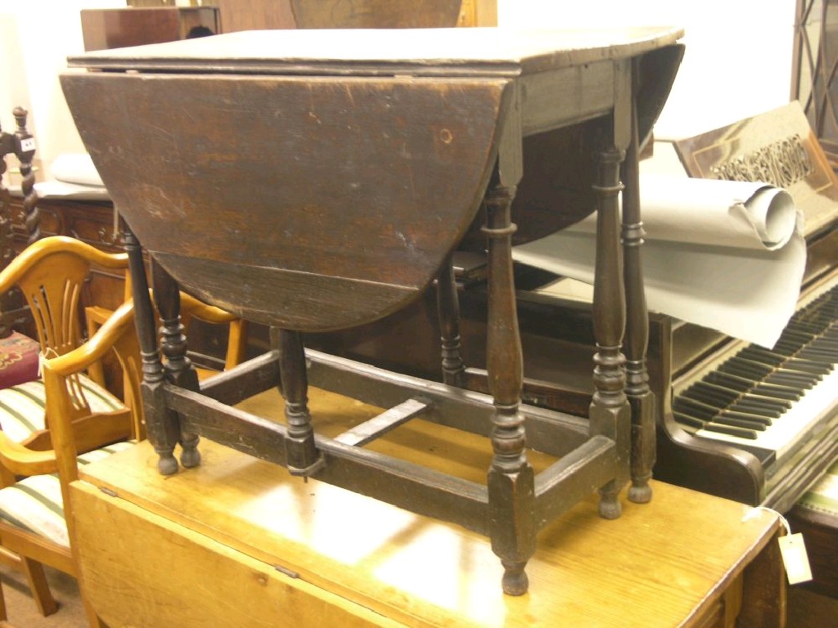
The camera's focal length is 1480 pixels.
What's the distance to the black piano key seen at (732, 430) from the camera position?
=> 2.18 metres
